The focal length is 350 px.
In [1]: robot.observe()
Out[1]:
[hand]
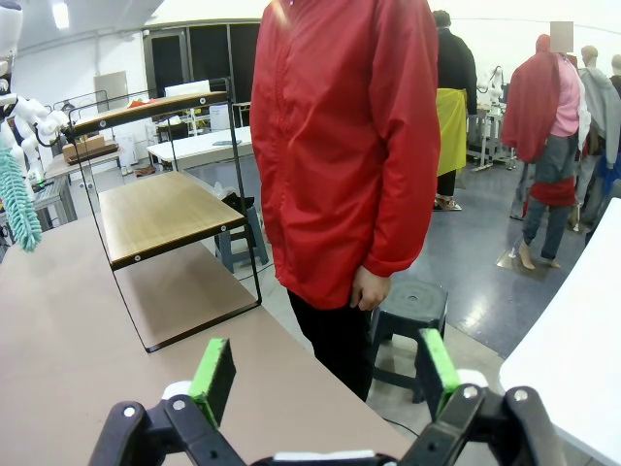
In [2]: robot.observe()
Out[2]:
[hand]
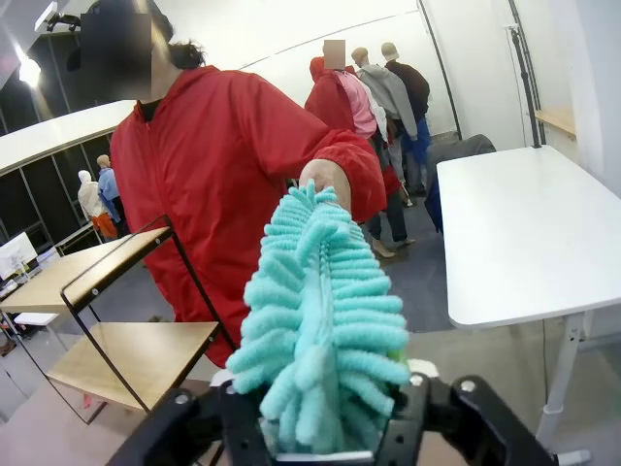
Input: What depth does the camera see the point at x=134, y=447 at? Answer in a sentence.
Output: The point at x=134, y=447 appears at a camera distance of 0.080 m.
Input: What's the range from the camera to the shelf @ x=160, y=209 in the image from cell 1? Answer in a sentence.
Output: Seen from the camera, the shelf @ x=160, y=209 in the image from cell 1 lies at a depth of 0.564 m.
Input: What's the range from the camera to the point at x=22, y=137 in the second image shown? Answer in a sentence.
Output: The camera sees the point at x=22, y=137 in the second image shown at a depth of 4.704 m.
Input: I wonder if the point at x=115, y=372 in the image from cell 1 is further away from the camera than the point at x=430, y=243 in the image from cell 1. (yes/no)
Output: No.
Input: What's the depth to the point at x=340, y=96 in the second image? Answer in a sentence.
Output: The image puts the point at x=340, y=96 in the second image at a depth of 2.177 m.
